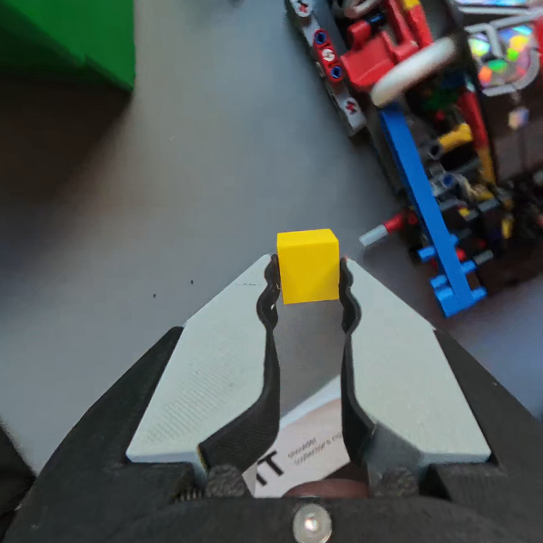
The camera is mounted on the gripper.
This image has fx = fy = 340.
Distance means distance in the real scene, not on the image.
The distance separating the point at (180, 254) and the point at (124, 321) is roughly 56mm.
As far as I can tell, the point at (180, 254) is 211mm from the camera.
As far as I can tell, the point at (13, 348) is 229mm from the camera.
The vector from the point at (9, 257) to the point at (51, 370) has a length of 73mm.
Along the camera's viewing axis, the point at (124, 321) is 221mm out.
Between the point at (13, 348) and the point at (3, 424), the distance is 56mm.
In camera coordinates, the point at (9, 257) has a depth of 219mm.
